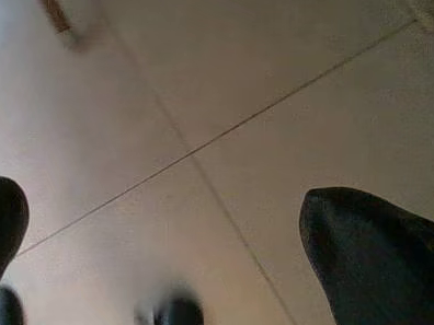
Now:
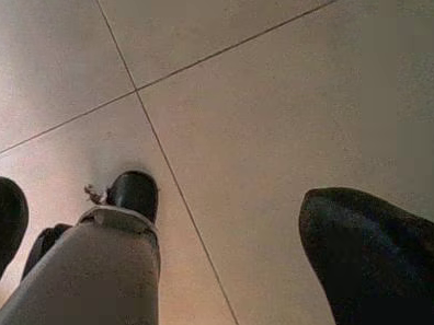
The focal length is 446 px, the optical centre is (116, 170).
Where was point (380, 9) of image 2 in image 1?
[404, 55]
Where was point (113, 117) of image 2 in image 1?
[172, 181]
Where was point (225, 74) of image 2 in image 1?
[271, 130]
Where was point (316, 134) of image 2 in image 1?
[368, 173]
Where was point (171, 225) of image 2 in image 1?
[242, 279]
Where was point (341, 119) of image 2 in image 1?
[389, 157]
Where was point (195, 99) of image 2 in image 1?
[247, 155]
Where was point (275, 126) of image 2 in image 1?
[327, 171]
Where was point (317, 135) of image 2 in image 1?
[369, 174]
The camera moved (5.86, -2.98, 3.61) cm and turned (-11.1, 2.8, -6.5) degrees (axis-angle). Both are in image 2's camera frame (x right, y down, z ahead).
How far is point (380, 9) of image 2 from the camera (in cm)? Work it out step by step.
Match in image 1: (404, 55)
Lens distortion: small
Corrected for the turn = (404, 55) rotated by (11.1, -2.8, 6.5) degrees = (407, -3)
Shift in x = 407 - 380 = 27 px
Pixels from centre = 407 - 116 = 291 px
Depth = (focal length × move right - pixels from centre × move ahead) / shift = (446 × 5.86 - 291 × 3.61) / 27 = (2613.56 - 1050.51) / 27 = 1563.05 / 27 = 57.9 cm
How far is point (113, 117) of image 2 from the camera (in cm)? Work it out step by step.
Match in image 1: (172, 181)
Lens distortion: small
Corrected for the turn = (172, 181) rotated by (11.1, -2.8, 6.5) degrees = (154, 99)
Shift in x = 154 - 113 = 41 px
Pixels from centre = 154 - 116 = 38 px
Depth = (focal length × move right - pixels from centre × move ahead) / shift = (446 × 5.86 - 38 × 3.61) / 41 = (2613.56 - 137.18) / 41 = 2476.38 / 41 = 60.4 cm
